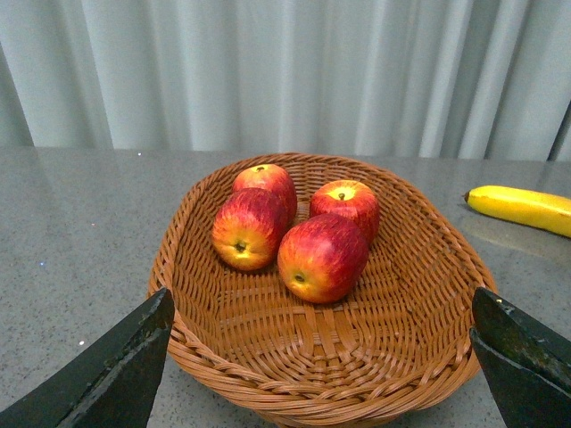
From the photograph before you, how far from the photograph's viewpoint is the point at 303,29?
56.5 centimetres

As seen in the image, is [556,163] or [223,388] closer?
[223,388]

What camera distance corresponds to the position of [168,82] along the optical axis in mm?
642

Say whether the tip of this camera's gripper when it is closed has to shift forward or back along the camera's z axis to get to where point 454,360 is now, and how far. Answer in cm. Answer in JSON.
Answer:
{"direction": "forward", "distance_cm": 7.9}

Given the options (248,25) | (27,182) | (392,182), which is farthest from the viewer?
(248,25)

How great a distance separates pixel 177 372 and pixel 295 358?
3.30 inches

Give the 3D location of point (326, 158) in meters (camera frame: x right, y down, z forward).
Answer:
(0.052, -0.076, 0.442)

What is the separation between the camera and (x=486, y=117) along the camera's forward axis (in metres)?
0.617

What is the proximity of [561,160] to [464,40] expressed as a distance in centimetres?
29.9

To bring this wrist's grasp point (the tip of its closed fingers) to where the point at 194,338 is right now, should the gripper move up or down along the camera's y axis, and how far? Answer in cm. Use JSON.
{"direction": "down", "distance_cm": 4.3}

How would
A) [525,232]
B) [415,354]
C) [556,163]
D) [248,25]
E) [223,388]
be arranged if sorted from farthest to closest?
1. [556,163]
2. [248,25]
3. [525,232]
4. [415,354]
5. [223,388]

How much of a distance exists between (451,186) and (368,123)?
185mm

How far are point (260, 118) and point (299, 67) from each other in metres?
0.121

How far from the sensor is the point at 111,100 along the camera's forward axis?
0.618 metres

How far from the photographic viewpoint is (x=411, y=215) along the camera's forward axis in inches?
13.63

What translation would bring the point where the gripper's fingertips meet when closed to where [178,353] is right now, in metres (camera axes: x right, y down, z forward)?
(-0.064, 0.048, 0.081)

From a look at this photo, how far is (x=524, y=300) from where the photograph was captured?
1.058ft

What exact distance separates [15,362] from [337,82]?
22.98 inches

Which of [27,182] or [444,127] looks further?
[444,127]

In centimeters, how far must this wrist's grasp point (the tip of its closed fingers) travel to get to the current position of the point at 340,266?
16.4

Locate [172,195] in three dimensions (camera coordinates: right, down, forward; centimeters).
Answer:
(-15.6, -3.3, 49.4)

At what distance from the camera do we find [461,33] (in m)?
0.552

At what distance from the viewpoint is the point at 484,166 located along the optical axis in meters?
0.618

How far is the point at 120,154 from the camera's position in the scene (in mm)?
641

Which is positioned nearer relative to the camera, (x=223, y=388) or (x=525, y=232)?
(x=223, y=388)

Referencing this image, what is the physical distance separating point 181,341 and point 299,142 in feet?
1.702

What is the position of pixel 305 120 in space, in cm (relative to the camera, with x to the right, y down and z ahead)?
(3.7, -17.8, 64.2)
